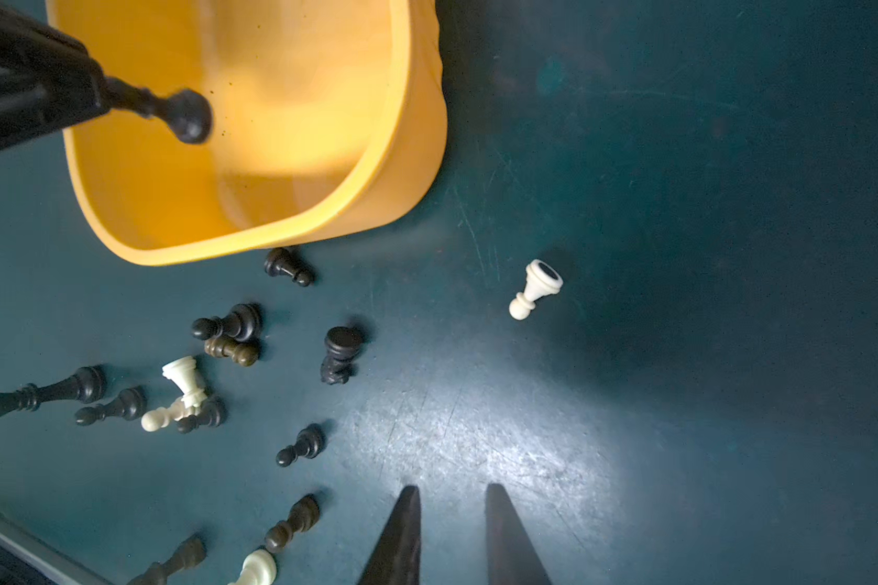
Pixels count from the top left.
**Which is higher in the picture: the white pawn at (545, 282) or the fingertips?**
The white pawn at (545, 282).

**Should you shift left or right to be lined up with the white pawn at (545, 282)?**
Right.

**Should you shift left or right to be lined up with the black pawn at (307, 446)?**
Left.

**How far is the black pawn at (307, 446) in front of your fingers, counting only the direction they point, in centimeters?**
~8.0 cm.

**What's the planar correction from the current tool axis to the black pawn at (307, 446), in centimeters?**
Left by 7.4 cm / down by 6.2 cm.

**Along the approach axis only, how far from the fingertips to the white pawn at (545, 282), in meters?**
~0.070 m.

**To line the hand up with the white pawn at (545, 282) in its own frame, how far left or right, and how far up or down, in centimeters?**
Right by 4.2 cm / up by 3.3 cm.

